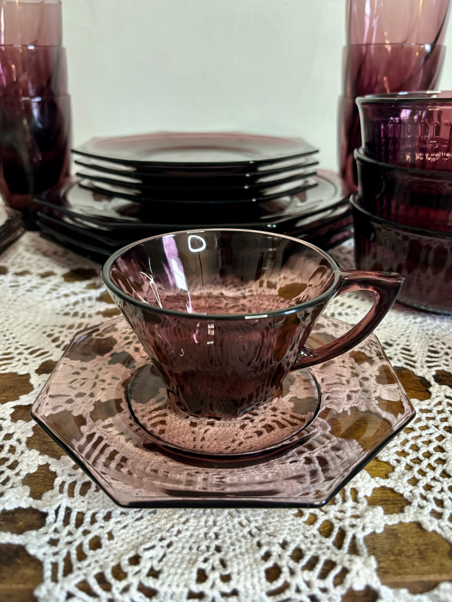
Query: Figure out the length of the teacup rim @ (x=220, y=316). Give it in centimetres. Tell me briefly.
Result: Roughly 8.9 centimeters at its longest.
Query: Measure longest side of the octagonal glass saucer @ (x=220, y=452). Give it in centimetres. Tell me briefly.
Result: It comes to about 14.4 centimeters.
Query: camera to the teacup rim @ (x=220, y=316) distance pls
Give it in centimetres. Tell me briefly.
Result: 24.7 centimeters, roughly.
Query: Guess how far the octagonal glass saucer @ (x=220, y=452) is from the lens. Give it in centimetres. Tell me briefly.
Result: I'd say 25.9 centimeters.
